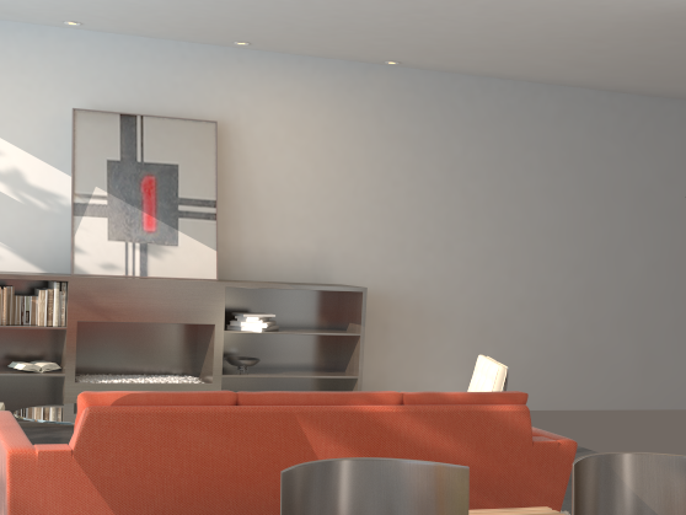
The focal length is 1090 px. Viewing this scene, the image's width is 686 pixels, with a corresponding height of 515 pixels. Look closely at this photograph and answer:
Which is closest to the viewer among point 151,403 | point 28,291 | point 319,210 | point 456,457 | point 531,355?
point 151,403

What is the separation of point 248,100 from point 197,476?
5541 mm

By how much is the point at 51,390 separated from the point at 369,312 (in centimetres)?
295

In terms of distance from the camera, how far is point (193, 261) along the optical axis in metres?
8.96

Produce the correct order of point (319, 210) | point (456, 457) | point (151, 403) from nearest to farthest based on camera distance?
point (151, 403), point (456, 457), point (319, 210)

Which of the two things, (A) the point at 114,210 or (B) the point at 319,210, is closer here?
(A) the point at 114,210

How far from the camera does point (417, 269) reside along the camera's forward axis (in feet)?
33.3

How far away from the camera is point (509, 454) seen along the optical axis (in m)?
4.96

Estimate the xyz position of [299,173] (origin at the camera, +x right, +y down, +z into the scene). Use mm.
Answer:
(-387, -734, 9667)

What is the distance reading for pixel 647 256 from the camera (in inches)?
438

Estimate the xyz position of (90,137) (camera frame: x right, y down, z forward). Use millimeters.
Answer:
(-2038, -970, 8785)

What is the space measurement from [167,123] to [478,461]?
5.06 metres

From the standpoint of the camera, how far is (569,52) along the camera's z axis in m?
8.96

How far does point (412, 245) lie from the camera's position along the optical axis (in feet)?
33.2

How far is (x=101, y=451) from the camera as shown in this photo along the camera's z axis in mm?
4237

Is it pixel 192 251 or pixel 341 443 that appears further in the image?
pixel 192 251

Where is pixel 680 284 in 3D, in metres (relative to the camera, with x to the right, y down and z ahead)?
(3.45, 0.28, 11.30)

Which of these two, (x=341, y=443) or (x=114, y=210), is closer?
(x=341, y=443)

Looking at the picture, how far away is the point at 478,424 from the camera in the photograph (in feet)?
16.0

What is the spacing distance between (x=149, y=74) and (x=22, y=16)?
44.8 inches

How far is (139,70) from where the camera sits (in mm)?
9098

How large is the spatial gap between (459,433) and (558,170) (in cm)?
628

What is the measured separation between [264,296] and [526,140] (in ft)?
9.98
